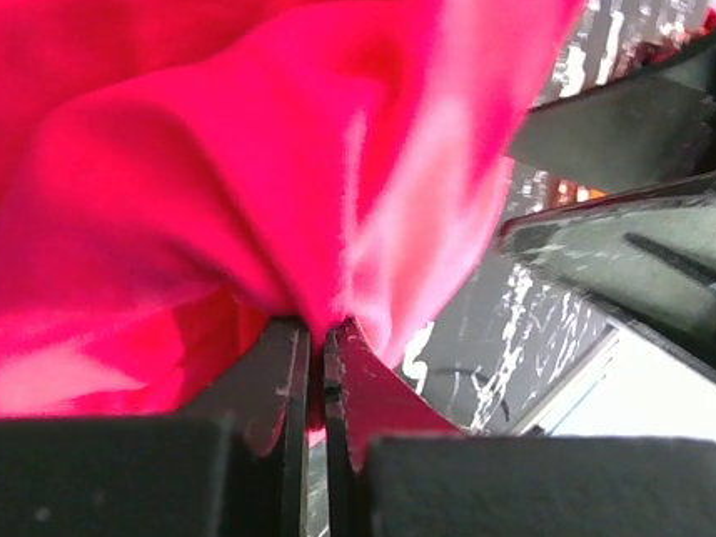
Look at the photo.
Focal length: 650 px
### Which is further into the scene, the spot at 296,232 or the spot at 466,79?
The spot at 466,79 is farther.

### Is the spot at 668,17 nearer to the camera than the spot at 453,79, or the other way round?
The spot at 453,79 is nearer the lens.

### distance the spot at 466,79 and the spot at 291,180
Roughly 2.8 inches in a straight line.

### In terms of distance to the camera, which is greater: the spot at 291,180 or the spot at 651,217?
I'd go with the spot at 651,217.

### distance camera the spot at 506,426
25.4 inches from the camera.

### Checking: how far is the spot at 453,79 from the spot at 506,426?
Around 20.8 inches.

